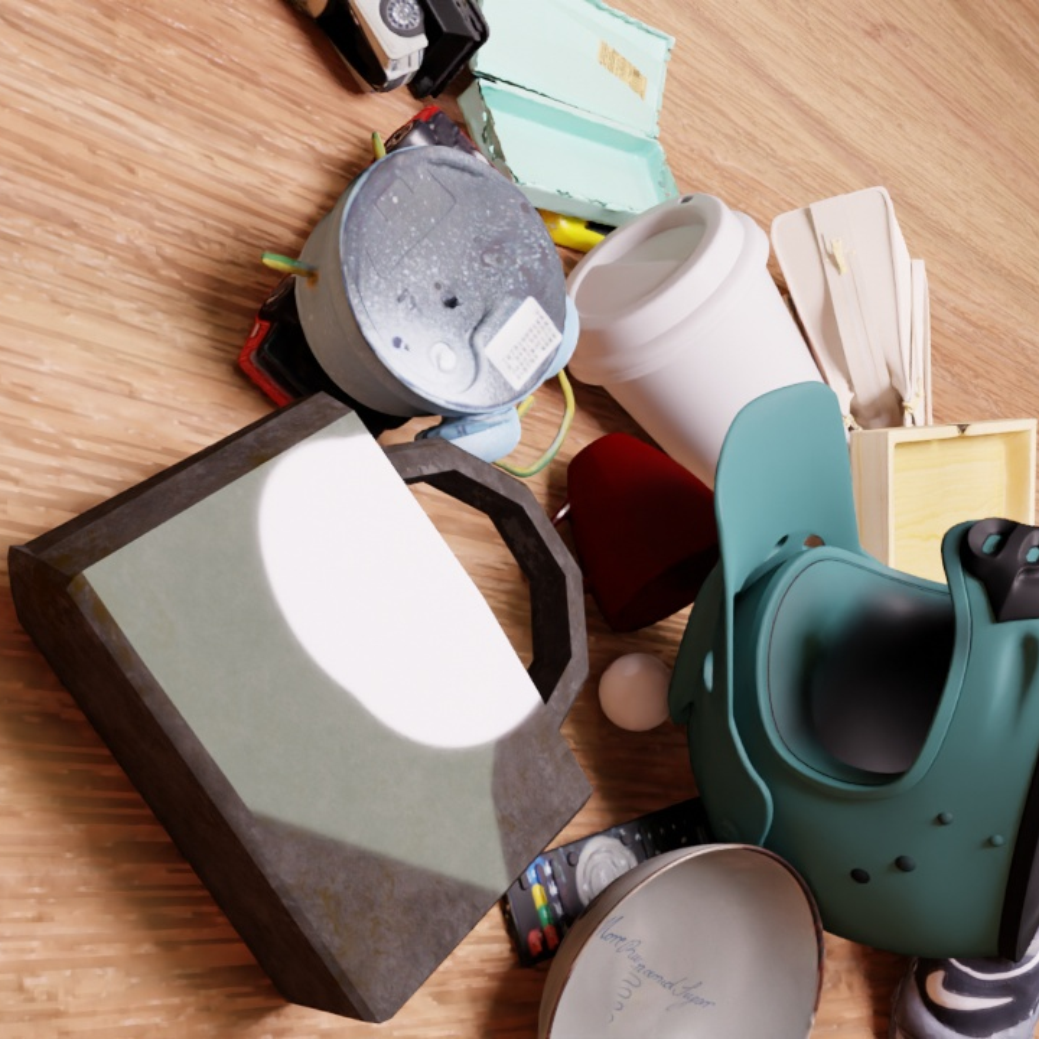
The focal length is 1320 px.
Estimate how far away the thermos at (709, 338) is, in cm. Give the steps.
Opposite edges: (648, 209), (818, 381)
Actual size across the line of sight: about 14.3 cm
Size in pixels = sqrt((818 - 648)^2 + (381 - 209)^2) = 242 px
Distance = focal length * actual size / size in pixels = 1320 * 14.3 / 242 = 78.0 cm
